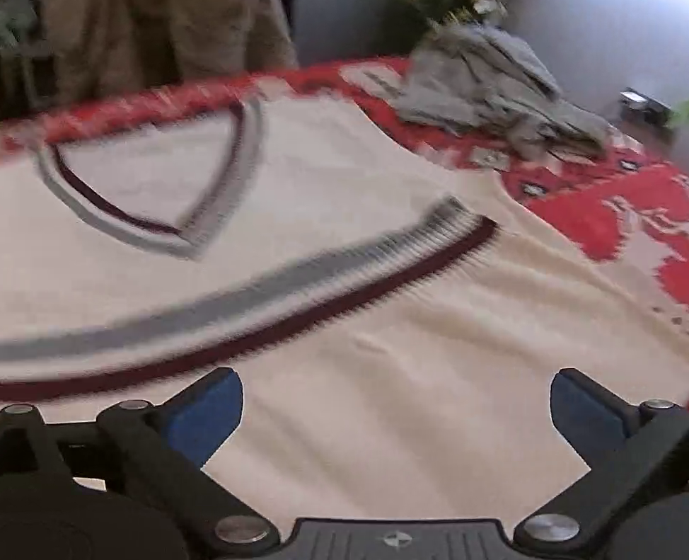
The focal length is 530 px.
- Find the real distance, not the image one, between the spot at (688, 103) and the spot at (453, 88). Measure in m.
= 0.84
- Tell me how far into the scene the spot at (223, 240) sits, measured from the camera. Measure in m.
= 0.31
- What's the distance to the spot at (617, 76) from the camera position? Measure in m.
= 1.15
- What depth does the camera see the spot at (661, 350) at? Measure in m.
= 0.25
- Measure the straight-line distance from the spot at (661, 350) to the spot at (513, 156). Measure in m.
= 0.23
- Which is further into the scene, the spot at (688, 103) or the spot at (453, 88)?
= spot at (688, 103)
- Tell me how far into the scene the spot at (513, 156) sits, measured from the camera. Measure in m.
= 0.43
